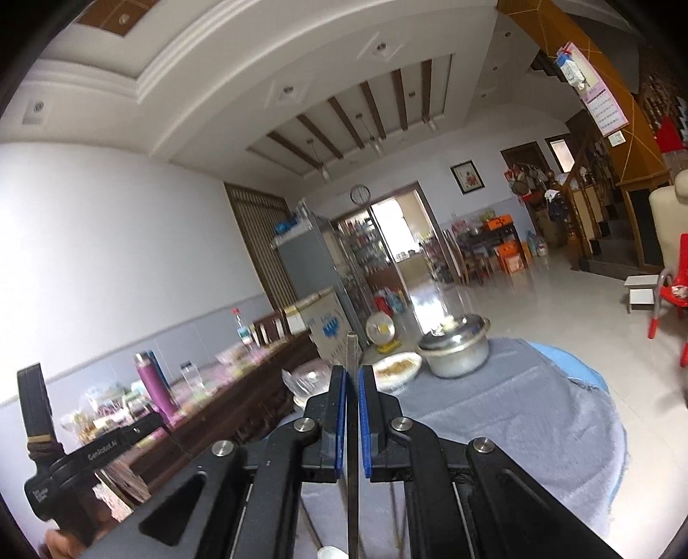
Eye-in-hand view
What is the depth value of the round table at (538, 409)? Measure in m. 0.37 m
